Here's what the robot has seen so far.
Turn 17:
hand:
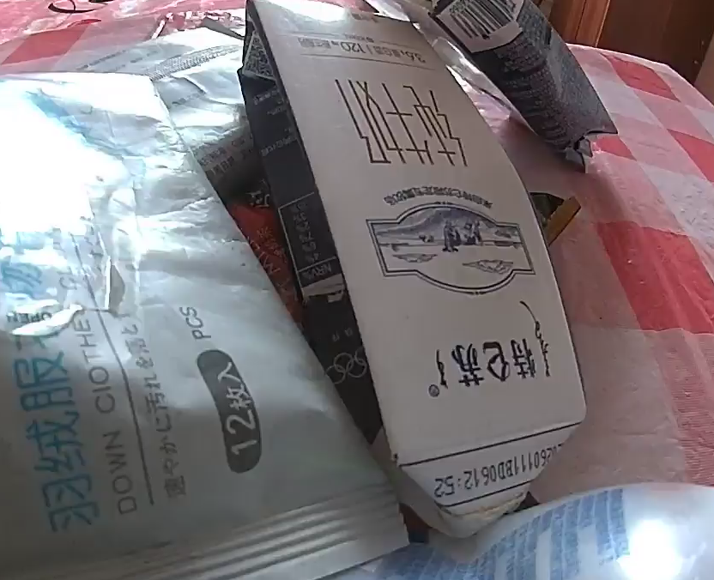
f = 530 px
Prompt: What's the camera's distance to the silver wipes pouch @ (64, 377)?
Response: Its depth is about 6.2 centimetres.

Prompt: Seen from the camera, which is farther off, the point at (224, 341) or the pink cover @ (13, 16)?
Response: The farther one is the pink cover @ (13, 16).

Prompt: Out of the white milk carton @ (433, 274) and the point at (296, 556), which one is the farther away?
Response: The white milk carton @ (433, 274) is further.

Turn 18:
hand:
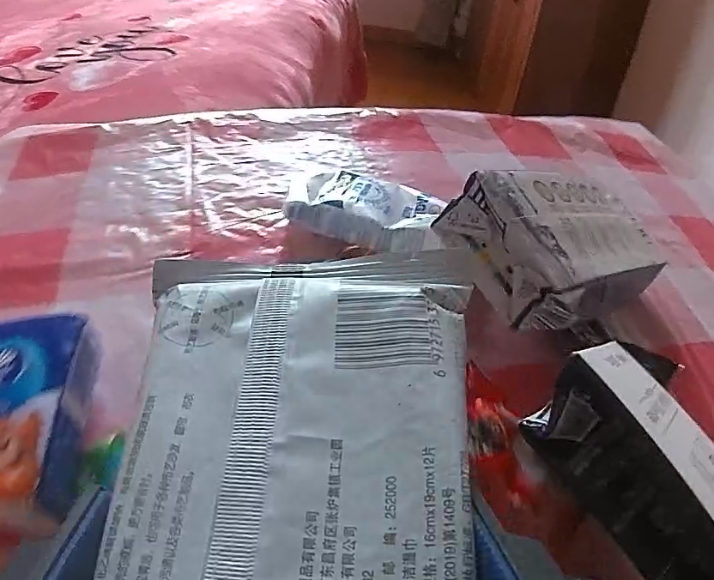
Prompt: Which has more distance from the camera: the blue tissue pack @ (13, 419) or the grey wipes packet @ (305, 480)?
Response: Probably the blue tissue pack.

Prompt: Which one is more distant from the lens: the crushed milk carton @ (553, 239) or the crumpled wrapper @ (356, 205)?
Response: The crumpled wrapper lies farther out.

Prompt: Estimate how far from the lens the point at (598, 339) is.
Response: It's about 22.1 centimetres away.

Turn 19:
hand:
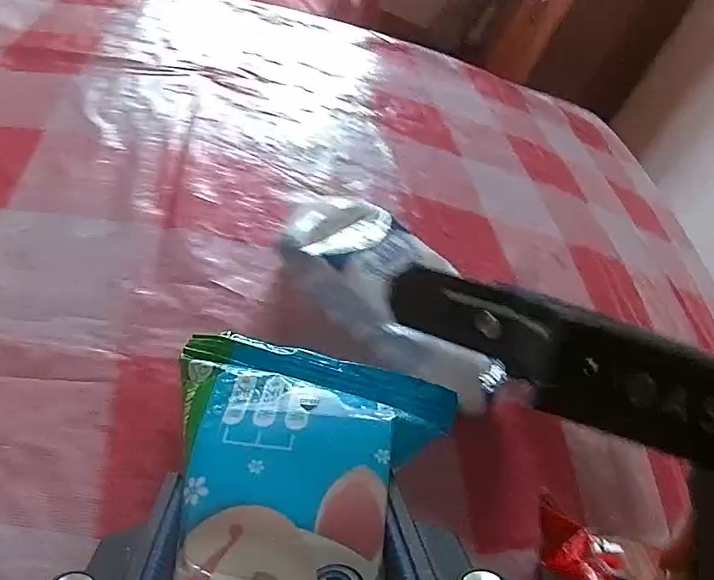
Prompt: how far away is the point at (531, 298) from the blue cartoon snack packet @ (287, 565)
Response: About 8.5 centimetres, straight-line.

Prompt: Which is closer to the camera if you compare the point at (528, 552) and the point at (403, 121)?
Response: The point at (528, 552) sits closer.

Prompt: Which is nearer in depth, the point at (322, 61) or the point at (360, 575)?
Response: The point at (360, 575) is nearer the lens.

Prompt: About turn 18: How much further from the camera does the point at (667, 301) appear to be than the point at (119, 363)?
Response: 8.1 centimetres farther.

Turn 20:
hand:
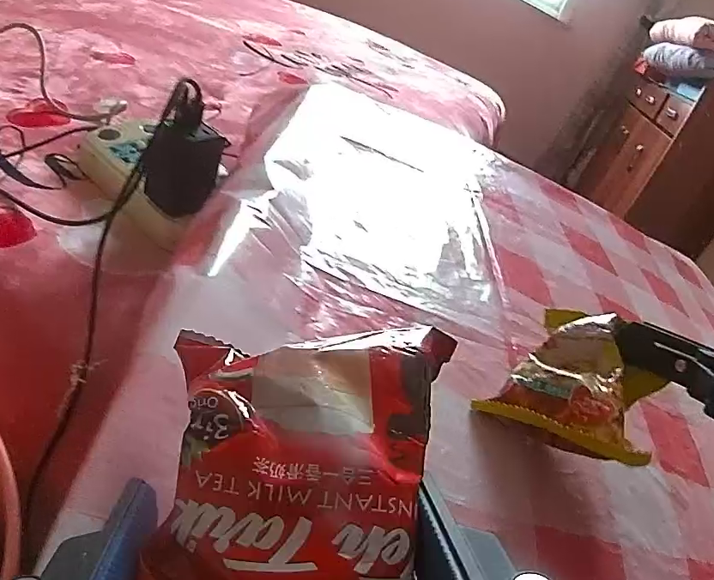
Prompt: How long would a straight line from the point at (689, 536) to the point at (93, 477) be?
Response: About 28.7 centimetres apart.

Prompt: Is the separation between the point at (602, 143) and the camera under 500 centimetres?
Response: yes

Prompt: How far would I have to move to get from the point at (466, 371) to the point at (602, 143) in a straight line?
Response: Estimated: 237.0 centimetres.

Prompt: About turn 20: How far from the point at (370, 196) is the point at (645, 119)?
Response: Best guess: 187.4 centimetres.

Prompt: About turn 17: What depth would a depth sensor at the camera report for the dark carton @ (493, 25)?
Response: About 14.0 centimetres from the camera.

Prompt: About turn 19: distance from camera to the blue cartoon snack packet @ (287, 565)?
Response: 9.1 centimetres.

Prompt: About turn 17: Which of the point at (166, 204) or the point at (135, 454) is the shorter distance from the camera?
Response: That would be the point at (135, 454).

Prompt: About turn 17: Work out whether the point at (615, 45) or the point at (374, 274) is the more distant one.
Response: The point at (615, 45) is the more distant one.

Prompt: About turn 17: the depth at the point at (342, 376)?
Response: Looks like 9.4 centimetres.

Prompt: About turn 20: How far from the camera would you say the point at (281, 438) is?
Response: I'd estimate 10.3 centimetres.

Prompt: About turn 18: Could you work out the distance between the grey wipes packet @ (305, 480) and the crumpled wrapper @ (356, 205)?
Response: 15.7 centimetres or so.

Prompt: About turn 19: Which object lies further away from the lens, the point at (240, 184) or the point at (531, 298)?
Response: The point at (240, 184), by depth.

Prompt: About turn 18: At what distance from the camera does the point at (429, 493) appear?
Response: Depth: 10.2 centimetres.

